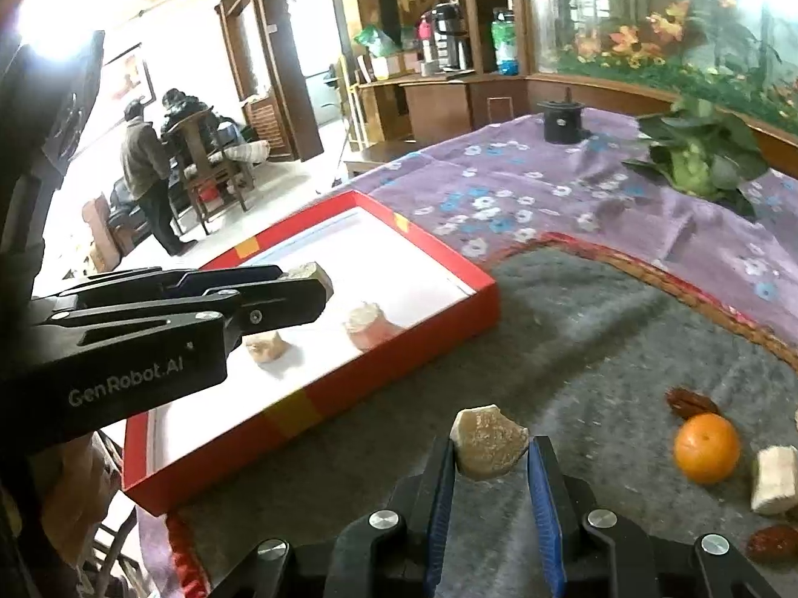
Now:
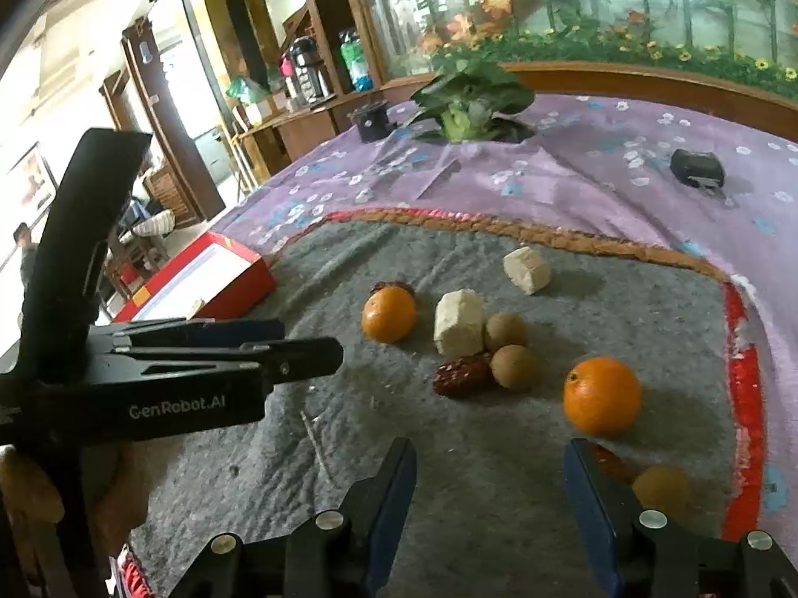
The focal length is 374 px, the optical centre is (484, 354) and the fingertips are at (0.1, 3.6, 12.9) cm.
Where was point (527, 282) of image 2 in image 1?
out of view
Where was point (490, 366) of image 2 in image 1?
out of view
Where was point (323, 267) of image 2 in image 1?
[574, 321]
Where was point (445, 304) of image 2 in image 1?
[777, 463]
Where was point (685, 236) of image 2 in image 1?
out of view
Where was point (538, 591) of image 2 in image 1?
out of view
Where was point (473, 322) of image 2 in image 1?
out of view
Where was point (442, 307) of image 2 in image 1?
[771, 463]
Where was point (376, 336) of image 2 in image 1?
[692, 475]
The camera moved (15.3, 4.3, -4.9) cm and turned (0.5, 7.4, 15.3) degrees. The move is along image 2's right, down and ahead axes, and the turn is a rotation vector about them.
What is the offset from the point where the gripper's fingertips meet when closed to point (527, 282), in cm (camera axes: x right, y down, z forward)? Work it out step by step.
In image 1: out of view, so can't triangulate
Depth by eye ≈ 22.0 cm
Right of the camera = (x - centre x) × depth / focal length = (527 - 484) × 22.0 / 374 = 2.5 cm
Down from the camera = (y - centre y) × depth / focal length = (282 - 354) × 22.0 / 374 = -4.2 cm
Offset = (right, down, depth) - fingertips = (2.5, -4.2, 22.0) - (0.1, 3.6, 12.9) = (2.4, -7.8, 9.1) cm
Between the fingers? no
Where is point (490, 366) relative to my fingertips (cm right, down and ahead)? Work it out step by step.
In image 1: out of view, so can't triangulate
Depth by eye ≈ 18.4 cm
Right of the camera = (x - centre x) × depth / focal length = (490 - 484) × 18.4 / 374 = 0.3 cm
Down from the camera = (y - centre y) × depth / focal length = (366 - 354) × 18.4 / 374 = 0.6 cm
Offset = (right, down, depth) - fingertips = (0.3, 0.6, 18.4) - (0.1, 3.6, 12.9) = (0.2, -3.0, 5.5) cm
Between the fingers? no
